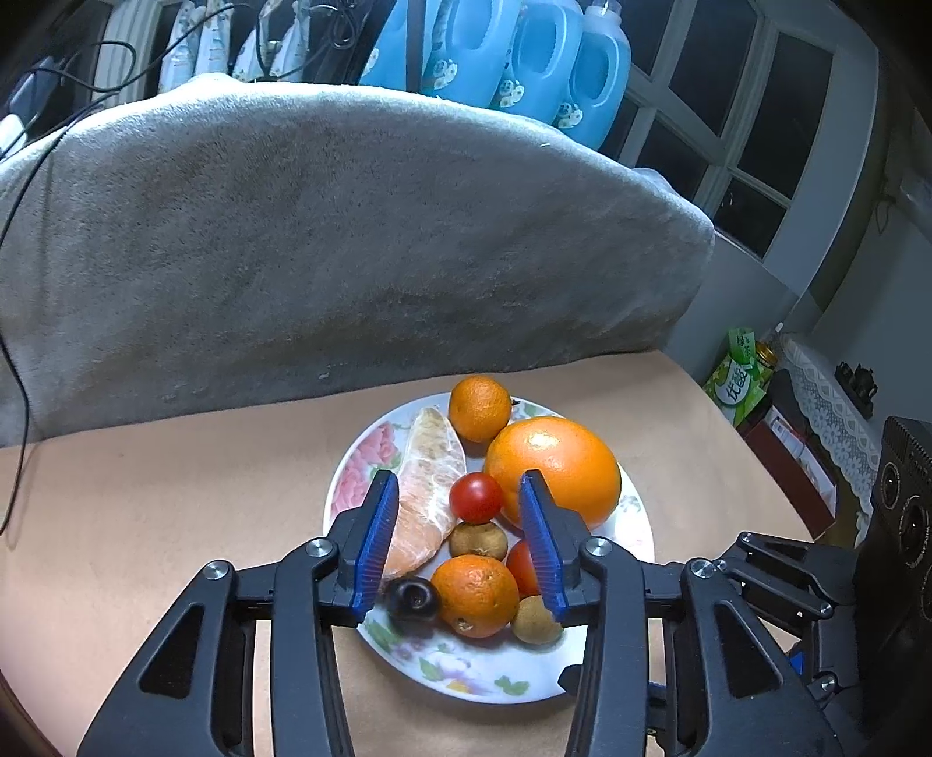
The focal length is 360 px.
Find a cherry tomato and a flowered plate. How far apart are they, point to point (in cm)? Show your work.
Cherry tomato: pixel (477, 498), depth ≈ 16.0 cm
Flowered plate: pixel (496, 671), depth ≈ 11.7 cm
Offset in the image plane ≈ 7.1 cm
Depth offset = 16.0 - 11.7 = 4.3 cm
Distance = sqrt(offset in the image plane^2 + depth offset^2) = sqrt(7.1^2 + 4.3^2) = 8.3 cm
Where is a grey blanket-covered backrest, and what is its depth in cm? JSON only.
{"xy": [218, 243], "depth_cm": 12.8}
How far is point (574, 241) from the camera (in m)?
0.222
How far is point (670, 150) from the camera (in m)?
1.053
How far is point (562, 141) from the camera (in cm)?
17.0
